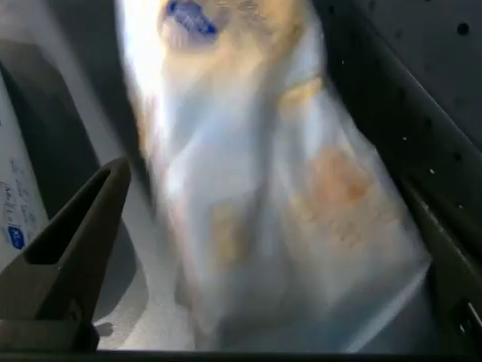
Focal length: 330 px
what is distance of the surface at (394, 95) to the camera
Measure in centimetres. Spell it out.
twenty-two centimetres

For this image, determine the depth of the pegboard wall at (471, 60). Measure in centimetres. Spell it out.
seventeen centimetres

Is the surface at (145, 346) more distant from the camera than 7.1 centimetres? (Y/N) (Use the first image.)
Y

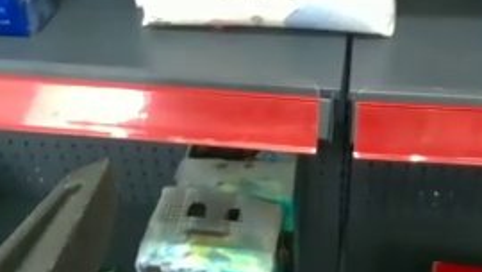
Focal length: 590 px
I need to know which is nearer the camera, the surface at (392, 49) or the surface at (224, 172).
the surface at (392, 49)

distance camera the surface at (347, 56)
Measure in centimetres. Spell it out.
forty-five centimetres

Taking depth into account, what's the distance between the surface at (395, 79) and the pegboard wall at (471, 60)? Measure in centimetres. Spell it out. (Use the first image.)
five centimetres

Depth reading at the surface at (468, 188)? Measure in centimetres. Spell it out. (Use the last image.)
seventy-one centimetres

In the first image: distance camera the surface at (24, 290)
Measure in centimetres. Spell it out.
seven centimetres

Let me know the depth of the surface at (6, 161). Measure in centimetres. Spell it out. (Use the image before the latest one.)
fourteen centimetres

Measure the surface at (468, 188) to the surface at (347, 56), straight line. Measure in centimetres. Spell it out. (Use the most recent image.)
thirty-five centimetres

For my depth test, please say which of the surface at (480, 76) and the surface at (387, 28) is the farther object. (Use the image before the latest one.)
the surface at (387, 28)

